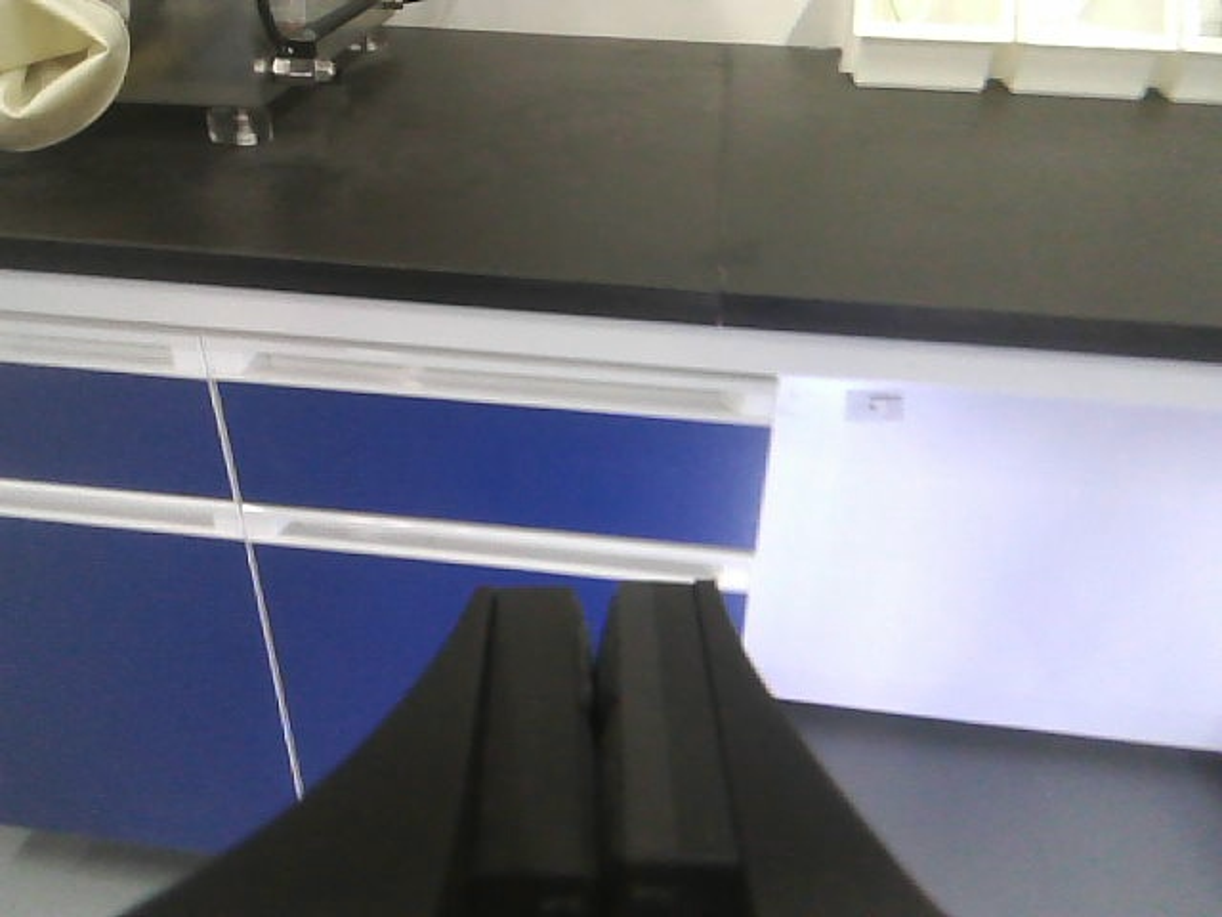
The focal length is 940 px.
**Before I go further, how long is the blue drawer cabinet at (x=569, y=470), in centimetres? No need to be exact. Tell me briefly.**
About 38 cm, I think.

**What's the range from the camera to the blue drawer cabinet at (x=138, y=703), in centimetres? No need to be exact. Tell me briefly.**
Depth: 85 cm.

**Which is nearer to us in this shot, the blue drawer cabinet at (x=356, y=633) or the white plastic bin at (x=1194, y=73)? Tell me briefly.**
I'd say the blue drawer cabinet.

